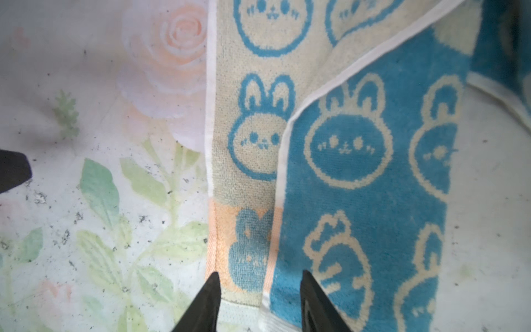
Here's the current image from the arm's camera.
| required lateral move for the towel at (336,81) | Right |
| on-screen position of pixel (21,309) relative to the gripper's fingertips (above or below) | Below |
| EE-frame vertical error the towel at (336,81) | Up 8.4 cm |
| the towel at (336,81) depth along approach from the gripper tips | 6.5 cm |
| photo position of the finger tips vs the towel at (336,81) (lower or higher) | Lower |
